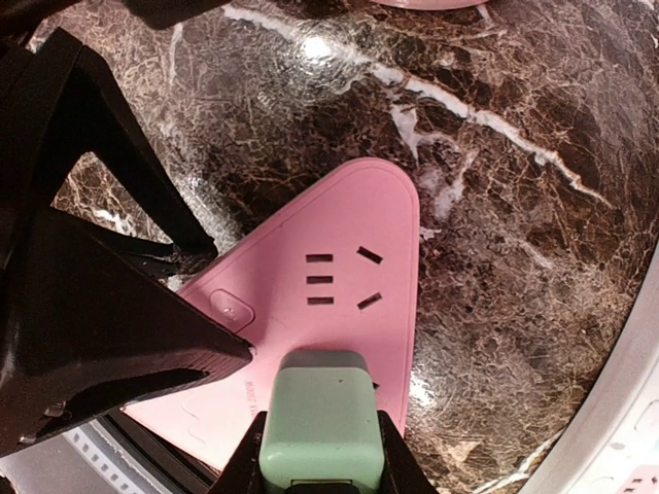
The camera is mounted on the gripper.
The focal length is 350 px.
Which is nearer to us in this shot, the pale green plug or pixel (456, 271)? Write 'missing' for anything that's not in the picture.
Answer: the pale green plug
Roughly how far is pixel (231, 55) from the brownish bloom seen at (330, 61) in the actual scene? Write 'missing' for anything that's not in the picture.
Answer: missing
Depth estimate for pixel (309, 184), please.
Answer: 12.9 centimeters
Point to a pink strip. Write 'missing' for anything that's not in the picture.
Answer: (340, 237)
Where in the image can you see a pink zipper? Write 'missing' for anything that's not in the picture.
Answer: missing
